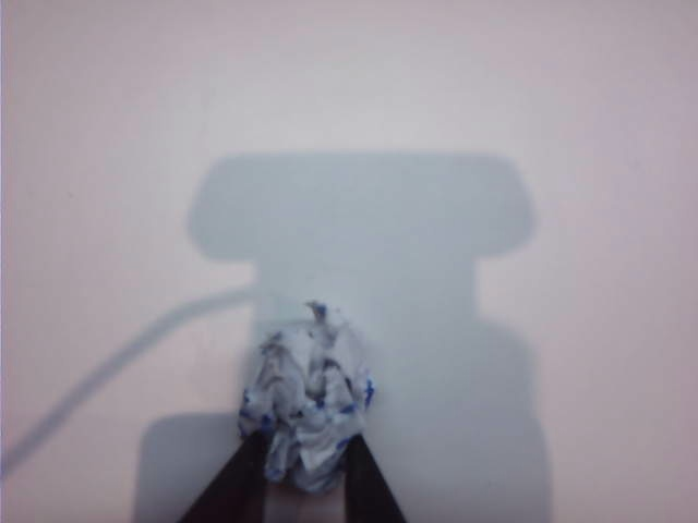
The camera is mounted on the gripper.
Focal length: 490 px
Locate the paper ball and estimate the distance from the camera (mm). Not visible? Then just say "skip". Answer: (309, 398), 102mm
